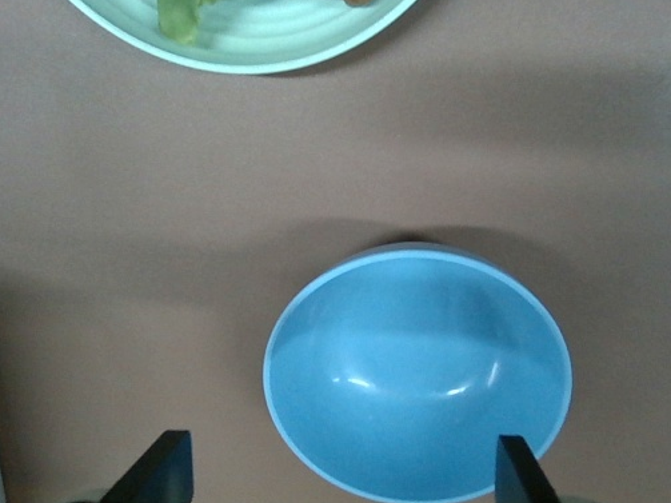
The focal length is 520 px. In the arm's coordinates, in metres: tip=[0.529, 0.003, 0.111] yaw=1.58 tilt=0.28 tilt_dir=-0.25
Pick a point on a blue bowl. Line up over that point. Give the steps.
Blue bowl: pixel (414, 355)
Where the gripper would land: (373, 307)
Error right in the image ≈ 0.021 m
Error up in the image ≈ -0.028 m
Image right, in the arm's axes = (cos(yaw), sin(yaw)) = (cos(1.58), sin(1.58)) = (-0.009, 1.000)
Image up, in the arm's axes = (-sin(yaw), cos(yaw)) = (-1.000, -0.009)
Move = error right * image right + error up * image up = 0.021 * (-0.009, 1.000) + (-0.028) * (-1.000, -0.009) = (0.028, 0.021) m
Target = tip + move = (0.529, 0.003) + (0.028, 0.021) = (0.557, 0.024) m
Distance to move = sqrt(0.028^2 + 0.021^2) = 0.035 m
Lined up before the move (within 0.02 m)? 0.035 >= 0.02, so no
